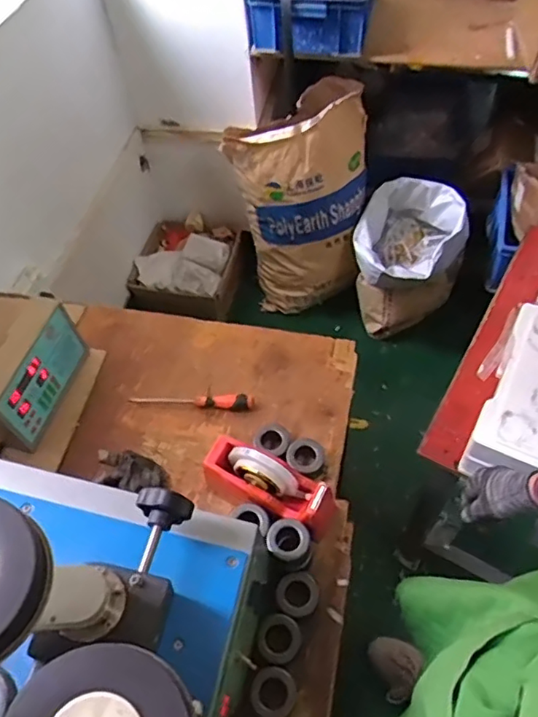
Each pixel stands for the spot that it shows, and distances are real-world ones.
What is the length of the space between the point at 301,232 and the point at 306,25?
0.520m

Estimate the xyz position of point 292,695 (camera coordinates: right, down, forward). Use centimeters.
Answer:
(3.0, 43.3, 73.0)

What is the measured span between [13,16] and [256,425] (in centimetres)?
99.1

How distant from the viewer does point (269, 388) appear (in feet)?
3.350

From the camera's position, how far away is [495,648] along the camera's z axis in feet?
1.621

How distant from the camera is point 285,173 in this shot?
1.555 m

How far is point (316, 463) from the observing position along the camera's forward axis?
35.83 inches

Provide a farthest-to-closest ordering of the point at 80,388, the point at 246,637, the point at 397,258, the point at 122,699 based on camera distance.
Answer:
1. the point at 397,258
2. the point at 80,388
3. the point at 246,637
4. the point at 122,699

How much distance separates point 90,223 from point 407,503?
1.189 metres

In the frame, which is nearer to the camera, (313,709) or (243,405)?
(313,709)

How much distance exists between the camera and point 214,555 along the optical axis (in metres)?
0.677

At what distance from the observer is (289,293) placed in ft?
6.027

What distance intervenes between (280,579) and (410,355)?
1.128 metres

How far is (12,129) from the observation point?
1293mm

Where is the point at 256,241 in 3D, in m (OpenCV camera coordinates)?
(-0.037, -0.359, 1.744)

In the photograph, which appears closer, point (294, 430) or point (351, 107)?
point (294, 430)

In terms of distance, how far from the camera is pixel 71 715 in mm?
392

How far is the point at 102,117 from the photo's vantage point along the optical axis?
5.235 feet

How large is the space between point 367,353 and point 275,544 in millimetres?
1114

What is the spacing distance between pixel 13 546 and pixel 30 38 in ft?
4.119

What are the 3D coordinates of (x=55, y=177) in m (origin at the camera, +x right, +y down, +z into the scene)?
(-0.550, -0.468, 1.466)

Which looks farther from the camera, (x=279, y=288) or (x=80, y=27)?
(x=279, y=288)

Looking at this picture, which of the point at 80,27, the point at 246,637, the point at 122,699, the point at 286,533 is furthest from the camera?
the point at 80,27
